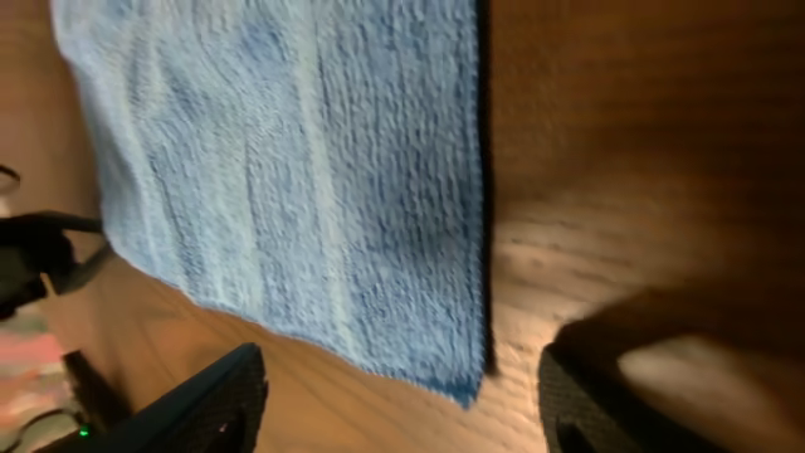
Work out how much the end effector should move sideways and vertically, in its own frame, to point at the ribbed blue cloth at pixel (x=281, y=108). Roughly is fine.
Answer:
You'd move 4 centimetres to the left and 5 centimetres up.
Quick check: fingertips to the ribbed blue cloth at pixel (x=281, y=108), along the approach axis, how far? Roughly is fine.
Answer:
6 centimetres from the fingertips.
